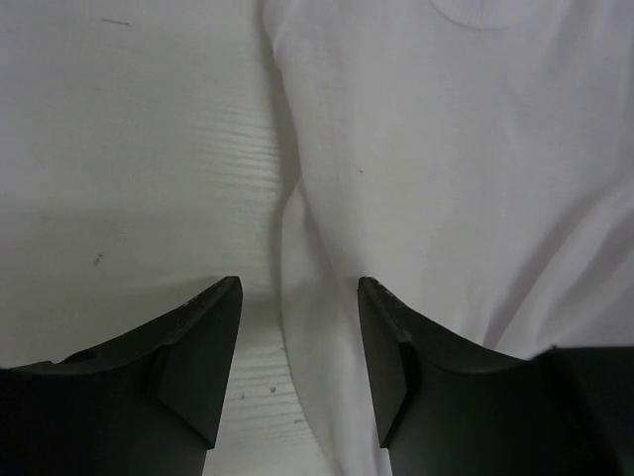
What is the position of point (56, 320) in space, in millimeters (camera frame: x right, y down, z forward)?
(-94, 29, 142)

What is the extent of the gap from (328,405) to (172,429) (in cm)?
10.8

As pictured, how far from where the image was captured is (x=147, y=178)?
147 millimetres

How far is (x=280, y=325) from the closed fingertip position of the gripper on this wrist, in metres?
0.028

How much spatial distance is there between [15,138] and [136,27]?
0.058 m

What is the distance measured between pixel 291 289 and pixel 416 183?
7.6 cm

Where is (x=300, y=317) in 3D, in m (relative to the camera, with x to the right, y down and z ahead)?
(-0.004, 0.033, 0.170)

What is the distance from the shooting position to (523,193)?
0.201 meters

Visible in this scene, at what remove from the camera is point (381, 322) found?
105 mm

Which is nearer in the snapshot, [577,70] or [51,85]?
[51,85]

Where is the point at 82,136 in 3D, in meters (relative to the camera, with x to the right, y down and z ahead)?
(-0.082, -0.039, 0.139)

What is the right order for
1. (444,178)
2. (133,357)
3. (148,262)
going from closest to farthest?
1. (133,357)
2. (148,262)
3. (444,178)

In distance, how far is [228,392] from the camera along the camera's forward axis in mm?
164

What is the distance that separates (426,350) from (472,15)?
0.574 ft

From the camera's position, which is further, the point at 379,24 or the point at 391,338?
the point at 379,24

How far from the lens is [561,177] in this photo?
20.7 centimetres

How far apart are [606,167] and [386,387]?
0.205 metres

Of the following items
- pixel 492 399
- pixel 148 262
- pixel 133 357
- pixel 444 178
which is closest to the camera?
pixel 492 399

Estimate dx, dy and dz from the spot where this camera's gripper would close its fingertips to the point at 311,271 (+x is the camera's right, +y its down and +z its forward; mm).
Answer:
(6, -4, 20)

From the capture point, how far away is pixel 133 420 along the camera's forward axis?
0.213 feet

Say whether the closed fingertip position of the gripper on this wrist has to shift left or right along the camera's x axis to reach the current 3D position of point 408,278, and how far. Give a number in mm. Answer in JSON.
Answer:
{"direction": "right", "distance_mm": 52}

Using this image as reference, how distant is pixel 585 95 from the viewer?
0.207 meters

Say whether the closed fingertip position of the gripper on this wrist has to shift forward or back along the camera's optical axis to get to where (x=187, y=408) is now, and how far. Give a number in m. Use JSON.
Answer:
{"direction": "back", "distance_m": 0.057}

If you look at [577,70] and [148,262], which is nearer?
[148,262]

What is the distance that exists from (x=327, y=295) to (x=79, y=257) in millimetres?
100

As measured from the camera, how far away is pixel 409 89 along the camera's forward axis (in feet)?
0.576

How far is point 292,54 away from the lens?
158 mm
